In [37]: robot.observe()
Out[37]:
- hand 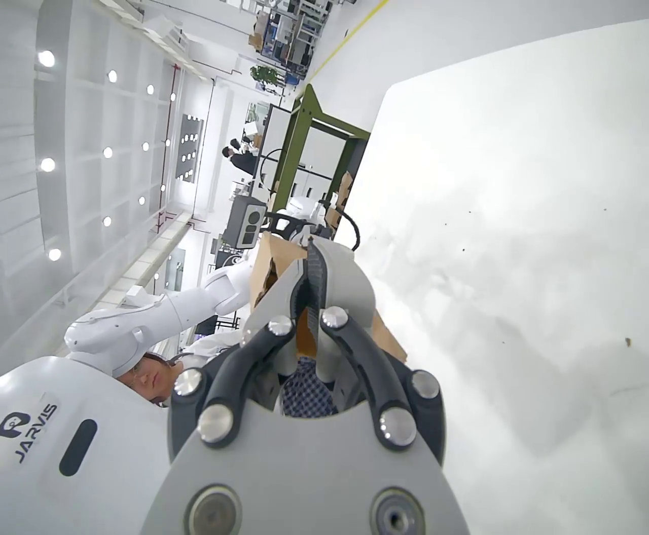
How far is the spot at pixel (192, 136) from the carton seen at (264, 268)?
716.3 centimetres.
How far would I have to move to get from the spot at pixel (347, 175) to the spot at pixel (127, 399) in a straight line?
109.4 centimetres.
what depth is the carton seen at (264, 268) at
21.3 centimetres.
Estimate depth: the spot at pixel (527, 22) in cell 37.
80.1 centimetres.
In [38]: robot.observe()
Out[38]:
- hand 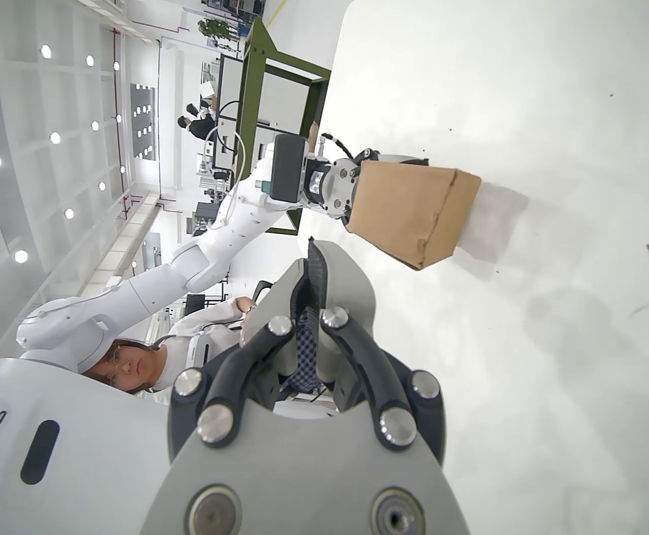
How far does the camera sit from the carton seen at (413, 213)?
19.6 centimetres.
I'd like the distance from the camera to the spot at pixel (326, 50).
187.0 centimetres.
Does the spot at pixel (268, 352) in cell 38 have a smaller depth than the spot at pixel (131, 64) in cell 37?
Yes.
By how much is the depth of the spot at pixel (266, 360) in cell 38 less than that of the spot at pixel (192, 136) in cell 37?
591.4 centimetres.
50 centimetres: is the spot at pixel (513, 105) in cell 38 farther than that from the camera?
No.
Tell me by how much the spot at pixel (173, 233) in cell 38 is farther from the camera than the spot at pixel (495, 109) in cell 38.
544.7 centimetres.
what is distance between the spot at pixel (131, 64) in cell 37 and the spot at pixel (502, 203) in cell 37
636.2 centimetres.
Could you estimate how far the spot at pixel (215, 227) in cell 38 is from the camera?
47.5 centimetres.
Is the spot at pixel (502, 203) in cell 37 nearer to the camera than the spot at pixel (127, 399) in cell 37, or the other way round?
The spot at pixel (502, 203) in cell 37.
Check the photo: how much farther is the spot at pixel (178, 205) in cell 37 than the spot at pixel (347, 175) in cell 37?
512.2 centimetres.
